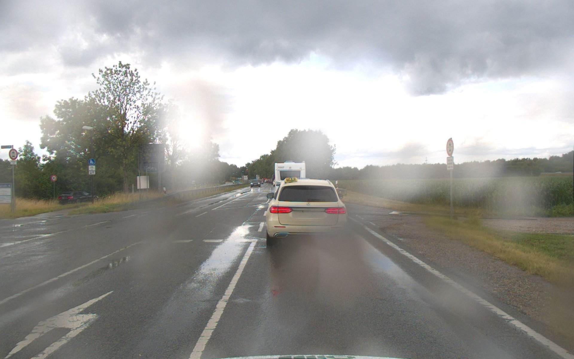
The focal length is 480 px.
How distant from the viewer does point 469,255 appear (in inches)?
414

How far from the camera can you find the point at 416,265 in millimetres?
8665

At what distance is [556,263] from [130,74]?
40.8 meters

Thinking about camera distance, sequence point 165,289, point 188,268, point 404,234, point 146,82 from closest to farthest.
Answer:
point 165,289
point 188,268
point 404,234
point 146,82

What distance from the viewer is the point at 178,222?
59.3 ft

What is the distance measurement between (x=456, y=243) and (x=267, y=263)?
573cm

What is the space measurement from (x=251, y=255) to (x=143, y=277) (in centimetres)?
252

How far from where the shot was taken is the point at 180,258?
9606 millimetres

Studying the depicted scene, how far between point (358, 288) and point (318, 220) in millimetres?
3127

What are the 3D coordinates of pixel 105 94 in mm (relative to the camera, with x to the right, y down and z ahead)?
(-17262, -7266, 44836)

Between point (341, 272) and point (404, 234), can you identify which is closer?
point (341, 272)

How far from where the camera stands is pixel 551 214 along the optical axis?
25290 millimetres

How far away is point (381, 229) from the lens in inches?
574

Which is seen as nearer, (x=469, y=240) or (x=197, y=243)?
(x=197, y=243)

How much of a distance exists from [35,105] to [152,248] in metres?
19.8

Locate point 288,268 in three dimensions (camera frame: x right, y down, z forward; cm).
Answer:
(-8, 180, 994)

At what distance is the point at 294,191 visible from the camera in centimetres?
998

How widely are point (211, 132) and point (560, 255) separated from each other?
53254 mm

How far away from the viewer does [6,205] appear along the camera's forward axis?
91.6ft

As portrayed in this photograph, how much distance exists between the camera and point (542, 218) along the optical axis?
22.5 meters

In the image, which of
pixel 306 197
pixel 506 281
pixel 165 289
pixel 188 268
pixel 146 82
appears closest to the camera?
pixel 165 289

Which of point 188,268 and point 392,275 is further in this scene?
point 188,268

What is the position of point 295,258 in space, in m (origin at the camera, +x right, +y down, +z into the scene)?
(0.07, 1.55, 9.56)
